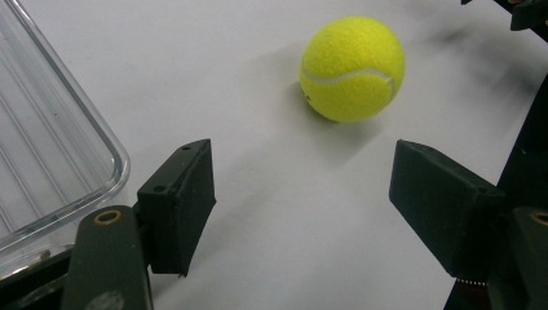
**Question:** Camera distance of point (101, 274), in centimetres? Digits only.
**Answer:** 5.0

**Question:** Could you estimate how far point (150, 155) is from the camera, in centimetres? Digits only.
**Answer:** 14.9

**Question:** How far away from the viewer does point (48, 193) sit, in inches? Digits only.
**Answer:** 5.0

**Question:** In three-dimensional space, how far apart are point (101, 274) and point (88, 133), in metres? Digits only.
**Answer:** 0.118

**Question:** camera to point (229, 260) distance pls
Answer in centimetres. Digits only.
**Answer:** 13.7

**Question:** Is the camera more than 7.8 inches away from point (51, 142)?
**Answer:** no

